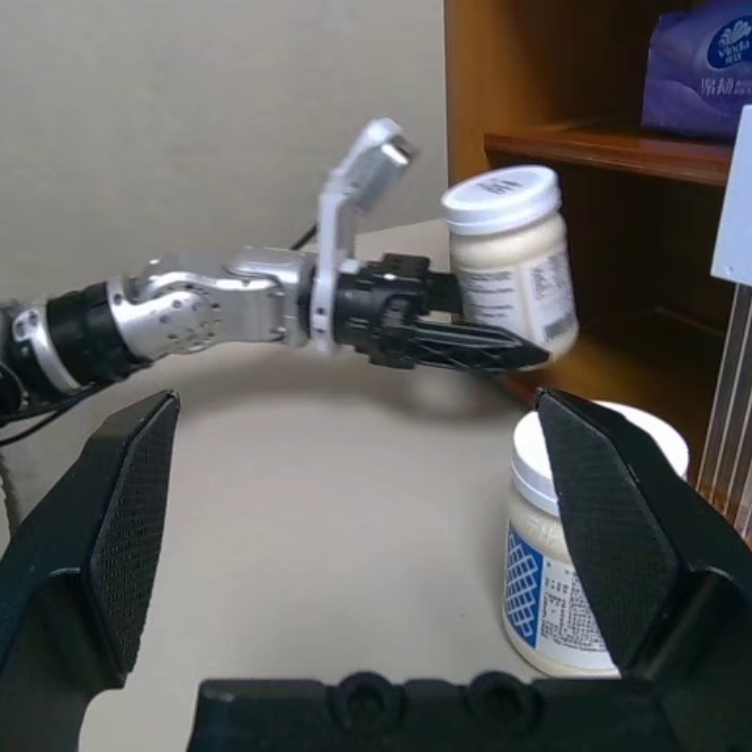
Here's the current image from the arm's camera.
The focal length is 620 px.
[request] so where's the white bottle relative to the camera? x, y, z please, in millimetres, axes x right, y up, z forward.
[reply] (92, 75, 291)
